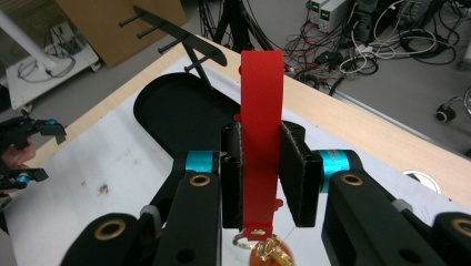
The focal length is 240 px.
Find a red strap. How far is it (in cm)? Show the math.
Position in the image: (259, 128)
Edge pixels: (254, 240), (263, 51)
Span in pixels = sqrt((263 - 254)**2 + (240 - 51)**2) = 189 px
Physical span ~ 8.5 cm
Depth = focal length * physical span / span in pixels = 240 * 8.5 / 189 = 10.8 cm
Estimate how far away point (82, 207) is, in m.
0.43
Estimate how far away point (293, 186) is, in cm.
8.4
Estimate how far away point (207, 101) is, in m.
0.51
